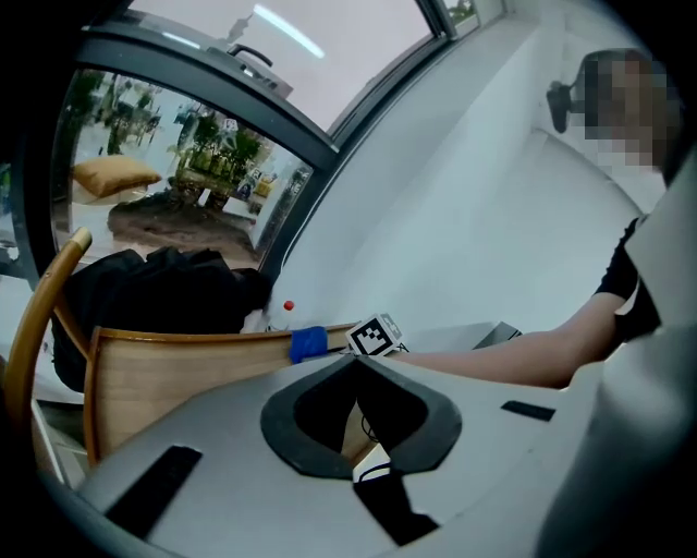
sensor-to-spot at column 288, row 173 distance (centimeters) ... 62
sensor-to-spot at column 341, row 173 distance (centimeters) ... 46
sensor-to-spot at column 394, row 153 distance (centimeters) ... 37
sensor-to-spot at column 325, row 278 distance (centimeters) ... 47
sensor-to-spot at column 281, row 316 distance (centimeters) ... 53
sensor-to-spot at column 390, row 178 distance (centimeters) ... 37
